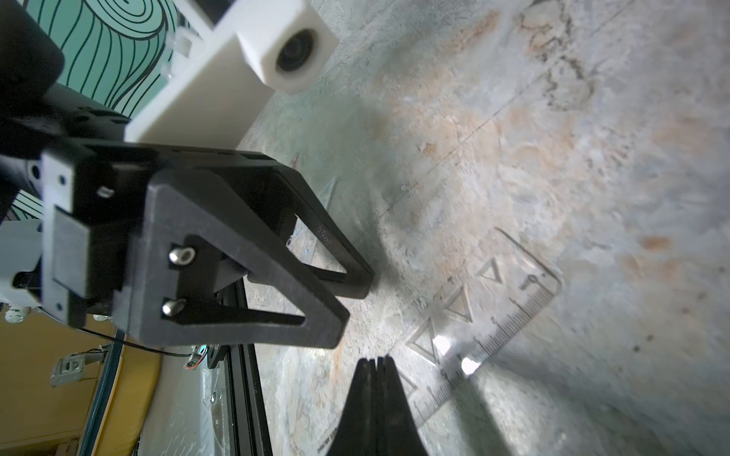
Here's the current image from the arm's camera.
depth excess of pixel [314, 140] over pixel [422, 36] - 7.8cm
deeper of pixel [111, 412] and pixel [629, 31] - pixel [111, 412]
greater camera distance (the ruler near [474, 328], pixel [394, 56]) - pixel [394, 56]
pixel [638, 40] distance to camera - 7.8cm
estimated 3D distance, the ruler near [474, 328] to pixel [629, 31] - 10.3cm
